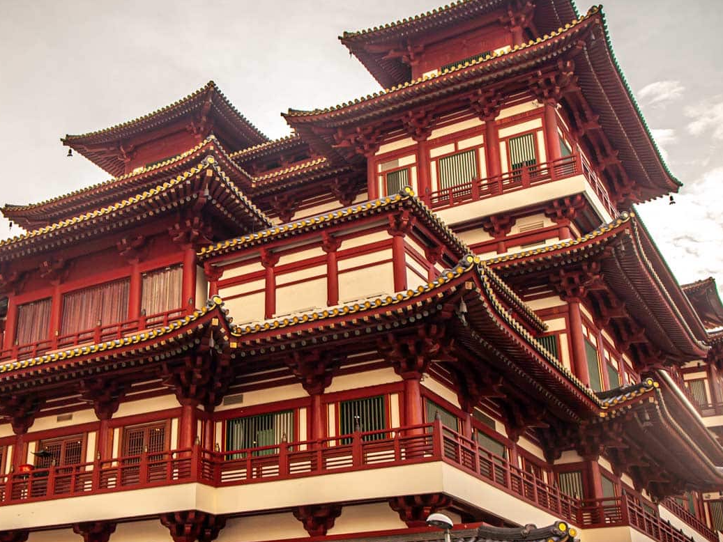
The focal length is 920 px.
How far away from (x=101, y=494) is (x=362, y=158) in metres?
17.5

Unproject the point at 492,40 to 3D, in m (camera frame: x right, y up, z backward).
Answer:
(5.27, 9.34, -38.12)

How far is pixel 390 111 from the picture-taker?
3586 cm

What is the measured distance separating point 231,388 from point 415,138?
14167mm

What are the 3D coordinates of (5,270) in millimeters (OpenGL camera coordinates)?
(-13180, 27, -33110)

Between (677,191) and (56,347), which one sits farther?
(677,191)

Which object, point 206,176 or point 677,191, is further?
point 677,191

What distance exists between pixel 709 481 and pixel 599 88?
16.9 metres

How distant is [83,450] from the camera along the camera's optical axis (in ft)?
89.7

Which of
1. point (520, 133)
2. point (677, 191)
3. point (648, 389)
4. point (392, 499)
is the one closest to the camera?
point (392, 499)

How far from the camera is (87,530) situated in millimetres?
25868

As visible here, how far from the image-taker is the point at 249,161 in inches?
1591

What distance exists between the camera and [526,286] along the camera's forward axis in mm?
32029

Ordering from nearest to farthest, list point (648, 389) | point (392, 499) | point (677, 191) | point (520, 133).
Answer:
1. point (392, 499)
2. point (648, 389)
3. point (520, 133)
4. point (677, 191)

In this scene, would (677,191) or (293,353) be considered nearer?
(293,353)

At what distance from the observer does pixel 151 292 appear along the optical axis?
99.3ft

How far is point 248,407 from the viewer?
2581 cm

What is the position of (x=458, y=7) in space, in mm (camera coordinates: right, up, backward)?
(3847, 10601, -37714)

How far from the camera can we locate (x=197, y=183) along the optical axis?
95.2ft

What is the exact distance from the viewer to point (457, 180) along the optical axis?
34.8 m

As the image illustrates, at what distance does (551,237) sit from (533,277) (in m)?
2.15

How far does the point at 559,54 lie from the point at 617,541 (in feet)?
55.6

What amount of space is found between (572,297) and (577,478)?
19.7 ft
